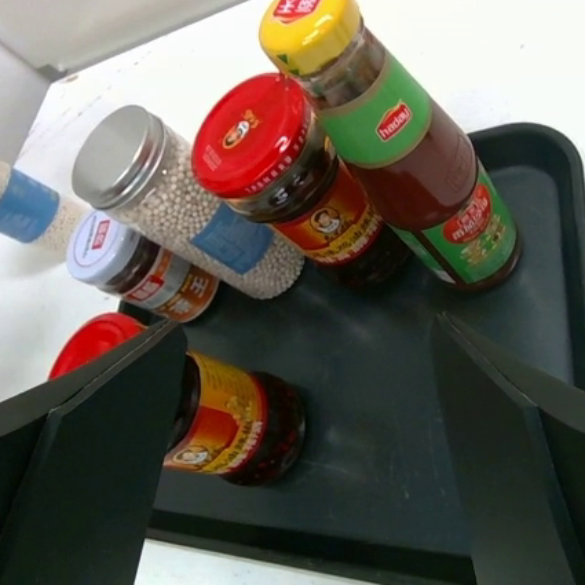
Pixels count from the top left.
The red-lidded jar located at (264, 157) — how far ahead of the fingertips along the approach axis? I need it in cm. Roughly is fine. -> 10 cm
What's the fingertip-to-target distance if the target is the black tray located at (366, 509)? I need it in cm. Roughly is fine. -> 18 cm
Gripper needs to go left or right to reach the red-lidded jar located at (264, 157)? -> left
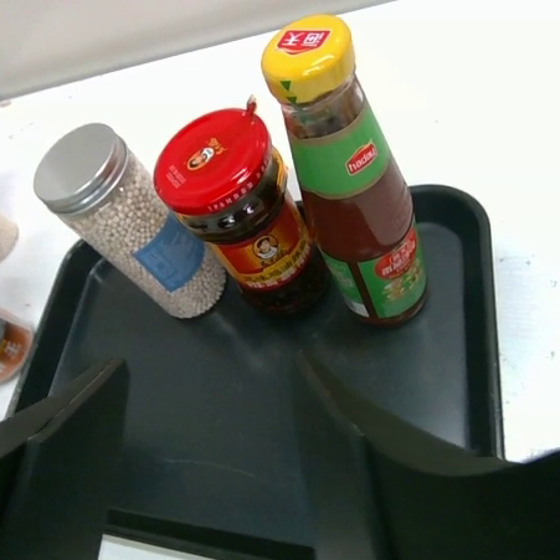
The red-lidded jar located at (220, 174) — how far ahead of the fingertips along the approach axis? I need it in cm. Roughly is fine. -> 12 cm
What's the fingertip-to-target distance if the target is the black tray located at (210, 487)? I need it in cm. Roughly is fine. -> 19 cm
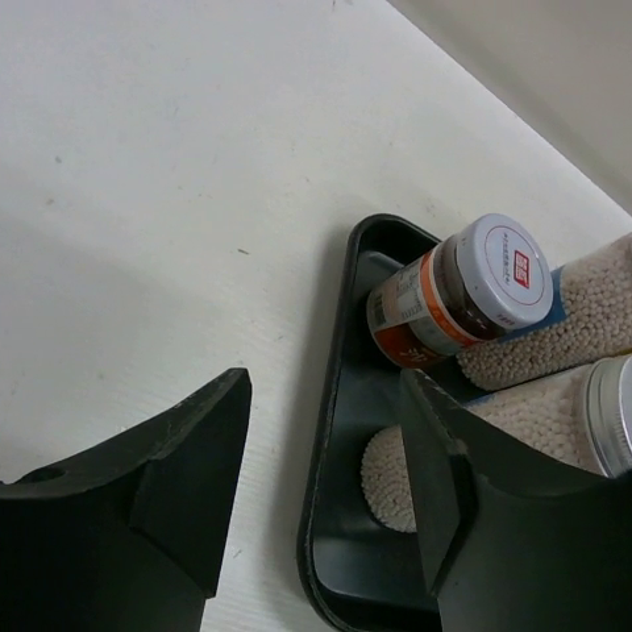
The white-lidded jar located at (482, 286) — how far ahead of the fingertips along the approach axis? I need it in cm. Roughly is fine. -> 9 cm
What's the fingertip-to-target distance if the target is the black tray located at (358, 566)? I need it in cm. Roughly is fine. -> 16 cm
